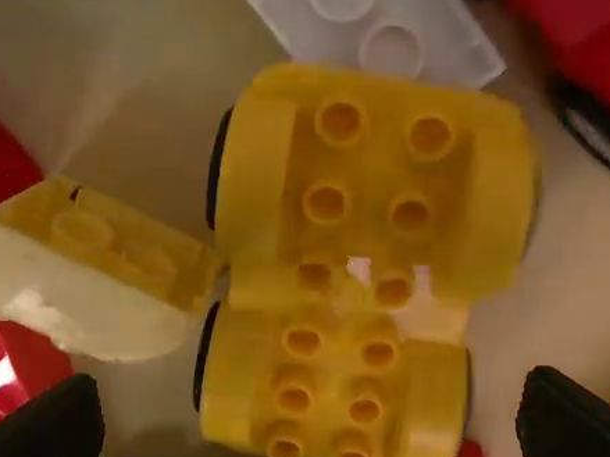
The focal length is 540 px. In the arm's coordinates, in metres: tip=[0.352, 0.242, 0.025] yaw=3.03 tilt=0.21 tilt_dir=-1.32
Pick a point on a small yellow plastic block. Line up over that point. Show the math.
Small yellow plastic block: pixel (67, 261)
Where the gripper would land: (319, 340)
Gap right in the image ≈ -0.049 m
Gap up in the image ≈ 0.020 m
Image right, in the arm's axes = (cos(yaw), sin(yaw)) = (cos(3.03), sin(3.03)) = (-0.994, 0.111)
Image up, in the arm's axes = (-sin(yaw), cos(yaw)) = (-0.111, -0.994)
Move = gap right × image right + gap up × image up = -0.049 × (-0.994, 0.111) + 0.020 × (-0.111, -0.994) = (0.046, -0.025) m
New position = tip + move = (0.352, 0.242) + (0.046, -0.025) = (0.398, 0.217) m
Distance to move = √(0.046² + (-0.025)²) = 0.052 m
Lined up already (within 0.02 m)? 0.052 ≥ 0.02, so no
